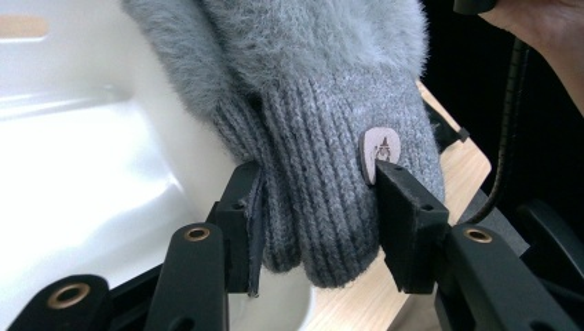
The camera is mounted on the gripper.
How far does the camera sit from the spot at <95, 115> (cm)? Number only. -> 27.0
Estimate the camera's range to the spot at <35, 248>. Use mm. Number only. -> 205
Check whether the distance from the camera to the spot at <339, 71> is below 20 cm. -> Yes.
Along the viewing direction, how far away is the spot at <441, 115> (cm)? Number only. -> 54.9
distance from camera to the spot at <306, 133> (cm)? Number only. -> 8.7
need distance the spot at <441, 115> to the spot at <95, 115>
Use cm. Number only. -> 53.5
